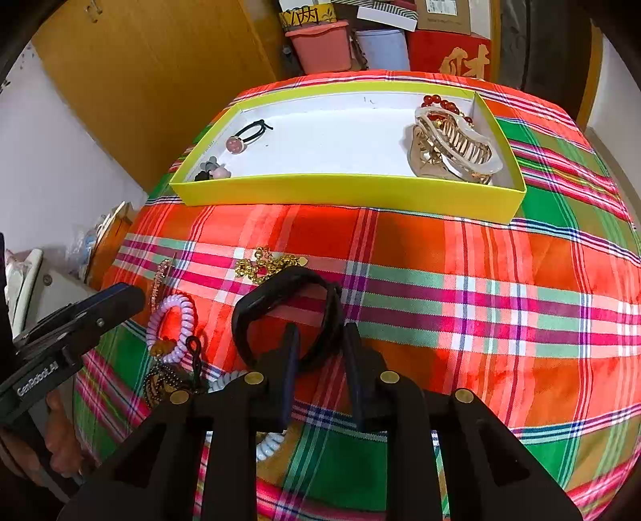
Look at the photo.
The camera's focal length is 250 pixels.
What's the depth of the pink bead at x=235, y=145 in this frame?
22.4 cm
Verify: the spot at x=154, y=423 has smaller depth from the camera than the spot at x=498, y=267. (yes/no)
yes
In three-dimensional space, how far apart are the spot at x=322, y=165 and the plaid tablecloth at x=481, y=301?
15.4 cm
